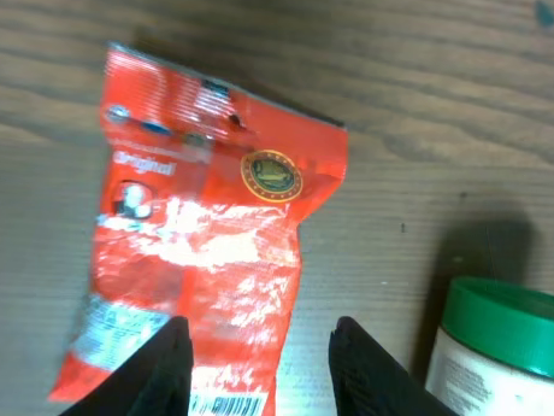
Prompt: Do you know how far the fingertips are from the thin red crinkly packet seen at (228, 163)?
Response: About 8.8 centimetres.

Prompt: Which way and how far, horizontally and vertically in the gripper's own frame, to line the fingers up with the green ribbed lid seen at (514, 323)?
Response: Right: 11.0 centimetres; down: 4.7 centimetres.

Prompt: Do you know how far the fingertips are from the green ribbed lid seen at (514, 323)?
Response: About 13.1 centimetres.

